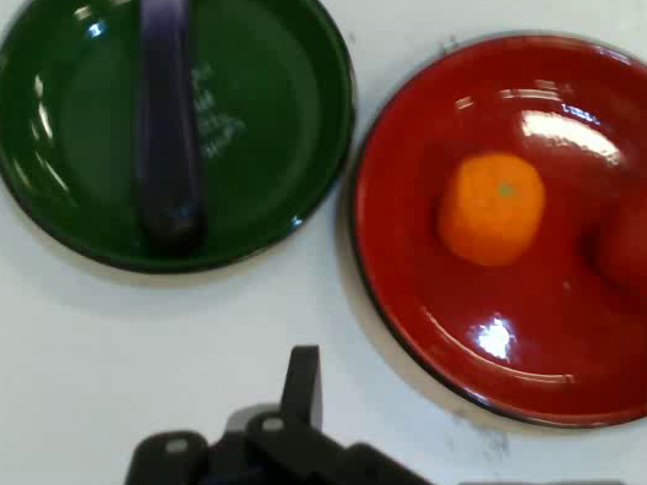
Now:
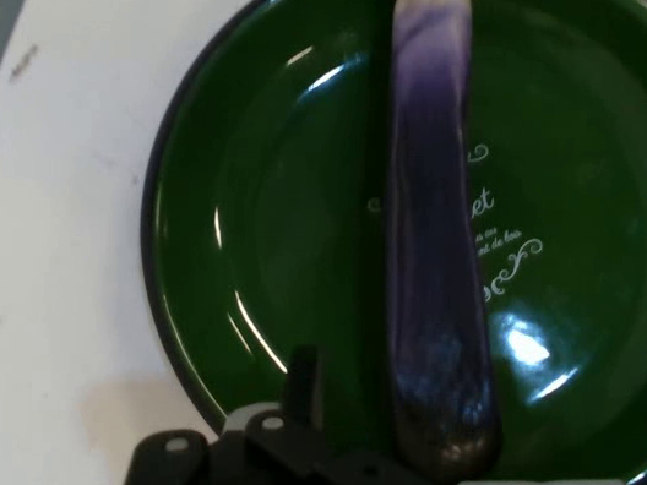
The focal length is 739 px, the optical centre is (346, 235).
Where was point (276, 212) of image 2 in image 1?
[77, 107]
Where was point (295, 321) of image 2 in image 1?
[89, 170]
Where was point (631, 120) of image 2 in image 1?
[292, 49]
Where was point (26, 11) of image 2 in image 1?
out of view
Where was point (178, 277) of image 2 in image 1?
[10, 139]
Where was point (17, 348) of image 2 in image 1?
out of view
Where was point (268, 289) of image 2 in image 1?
[72, 152]
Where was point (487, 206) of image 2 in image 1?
[210, 102]
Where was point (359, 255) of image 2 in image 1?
[131, 131]
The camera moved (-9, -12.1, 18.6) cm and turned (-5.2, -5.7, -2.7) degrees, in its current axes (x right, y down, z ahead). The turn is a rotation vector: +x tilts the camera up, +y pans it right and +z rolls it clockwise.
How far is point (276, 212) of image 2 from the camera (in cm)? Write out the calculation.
Same point in image 1: (77, 107)
Lens distortion: small
With the camera's turn undone = (77, 107) rotated by (5.2, 5.7, 2.7) degrees = (161, 31)
Shift in y = 31 - 212 = -181 px
Pixels from centre = 31 - 235 = -204 px
Depth = (focal length * move down - pixels from centre * move ahead) / shift = (739 * (-12.1) - (-204) * 18.6) / (-181) = (-8941.9 - (-3794.4)) / (-181) = -5147.5 / (-181) = 28.4 cm
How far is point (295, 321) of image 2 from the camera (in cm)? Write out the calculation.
Same point in image 1: (89, 170)
Lens distortion: small
With the camera's turn undone = (89, 170) rotated by (5.2, 5.7, 2.7) degrees = (171, 94)
Shift in y = 94 - 321 = -227 px
Pixels from centre = 94 - 235 = -141 px
Depth = (focal length * move down - pixels from centre * move ahead) / shift = (739 * (-12.1) - (-141) * 18.6) / (-227) = (-8941.9 - (-2622.6)) / (-227) = -6319.3 / (-227) = 27.8 cm
